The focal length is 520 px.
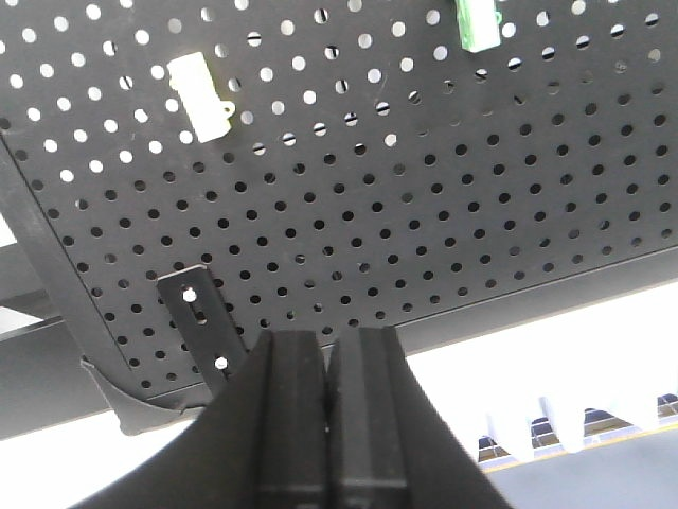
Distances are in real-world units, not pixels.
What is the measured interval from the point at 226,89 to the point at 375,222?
0.329 ft

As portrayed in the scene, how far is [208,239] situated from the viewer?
0.278m

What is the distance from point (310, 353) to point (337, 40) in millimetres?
180

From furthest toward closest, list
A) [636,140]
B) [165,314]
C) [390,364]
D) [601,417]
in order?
[601,417]
[165,314]
[636,140]
[390,364]

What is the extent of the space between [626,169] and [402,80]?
125mm

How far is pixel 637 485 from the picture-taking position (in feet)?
3.548

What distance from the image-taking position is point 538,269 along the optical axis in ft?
0.950

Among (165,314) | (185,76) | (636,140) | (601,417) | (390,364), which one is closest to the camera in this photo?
(390,364)

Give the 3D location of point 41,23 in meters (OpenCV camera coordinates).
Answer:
(-0.128, -0.093, 0.236)

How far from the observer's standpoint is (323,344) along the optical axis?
0.306 m

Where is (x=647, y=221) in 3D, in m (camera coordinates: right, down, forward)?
(0.169, -0.006, 0.279)

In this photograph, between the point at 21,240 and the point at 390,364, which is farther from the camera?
the point at 21,240

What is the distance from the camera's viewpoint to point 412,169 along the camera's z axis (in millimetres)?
266

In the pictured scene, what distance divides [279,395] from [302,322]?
0.214 m

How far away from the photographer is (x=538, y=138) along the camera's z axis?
0.261 meters

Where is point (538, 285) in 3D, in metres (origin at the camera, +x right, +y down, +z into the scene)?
(0.118, 0.030, 0.295)

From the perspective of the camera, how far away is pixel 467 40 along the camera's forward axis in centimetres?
23.4

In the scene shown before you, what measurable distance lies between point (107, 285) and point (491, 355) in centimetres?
21.8

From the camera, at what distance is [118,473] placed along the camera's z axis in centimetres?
33.5

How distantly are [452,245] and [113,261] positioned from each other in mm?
184

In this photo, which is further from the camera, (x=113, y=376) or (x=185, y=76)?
(x=113, y=376)

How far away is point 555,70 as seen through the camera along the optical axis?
250mm

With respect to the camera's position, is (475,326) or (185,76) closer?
(185,76)
